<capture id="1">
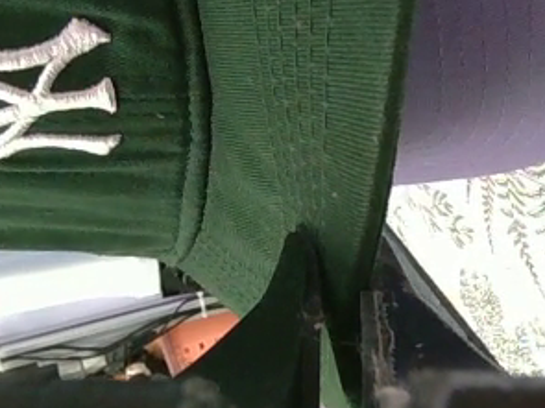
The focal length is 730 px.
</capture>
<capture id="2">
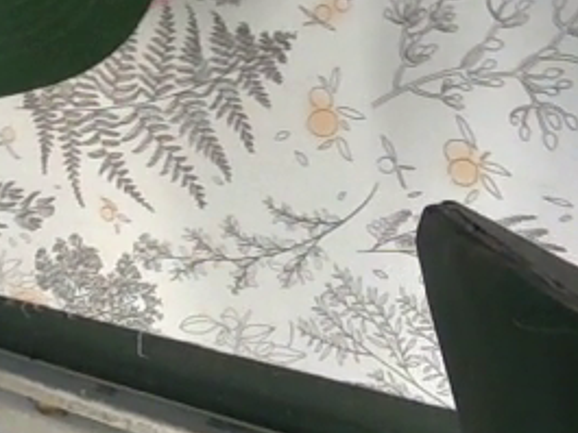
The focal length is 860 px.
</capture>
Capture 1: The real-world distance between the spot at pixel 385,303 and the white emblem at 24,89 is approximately 8.9cm.
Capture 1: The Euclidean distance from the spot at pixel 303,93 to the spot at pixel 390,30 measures 2.5cm.
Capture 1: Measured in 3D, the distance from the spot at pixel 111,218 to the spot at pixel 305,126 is 6.6cm.
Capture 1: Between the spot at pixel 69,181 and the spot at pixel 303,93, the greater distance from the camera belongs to the spot at pixel 69,181.
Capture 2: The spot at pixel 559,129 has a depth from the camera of 30.3cm.
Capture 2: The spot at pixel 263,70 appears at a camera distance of 35.1cm.
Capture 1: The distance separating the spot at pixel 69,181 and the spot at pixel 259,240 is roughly 4.4cm.
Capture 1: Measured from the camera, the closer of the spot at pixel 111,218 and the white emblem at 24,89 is the white emblem at 24,89.
